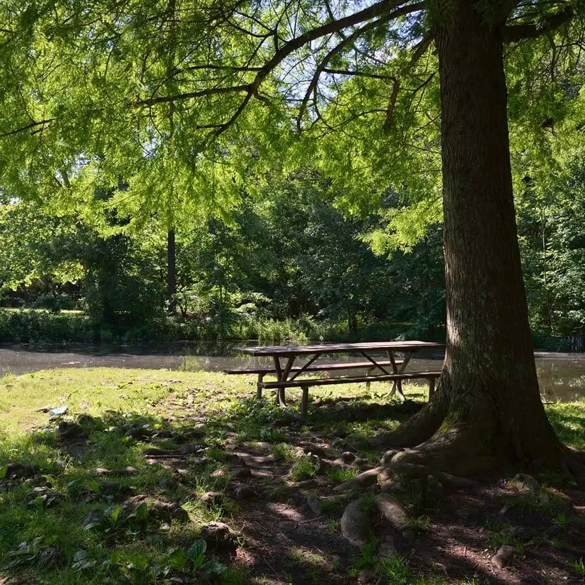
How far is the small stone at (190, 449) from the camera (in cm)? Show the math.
Edge pixels: (180, 449), (203, 447)
Real span ≈ 22.3 cm
Apparent span = √((203 - 180)² + (449 - 447)²) = 23 px
Focal length ≈ 560 px
Depth = focal length · real span / apparent span = 560 · 22.3 / 23 = 543.0 cm
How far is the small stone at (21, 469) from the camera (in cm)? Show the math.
Edge pixels: (4, 469), (38, 470)
Real span ≈ 28.0 cm
Apparent span = √((38 - 4)² + (470 - 469)²) = 34 px
Depth = focal length · real span / apparent span = 560 · 28.0 / 34 = 461.2 cm
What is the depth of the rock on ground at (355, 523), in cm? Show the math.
Edge pixels: (356, 500), (356, 546)
Real span ≈ 28.2 cm
Apparent span = 546 - 500 = 46 px
Depth = focal length · real span / apparent span = 560 · 28.2 / 46 = 343.3 cm
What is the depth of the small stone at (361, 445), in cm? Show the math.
Edge pixels: (351, 445), (371, 443)
Real span ≈ 19.2 cm
Apparent span = √((371 - 351)² + (445 - 443)²) = 20 px
Depth = focal length · real span / apparent span = 560 · 19.2 / 20 = 537.6 cm
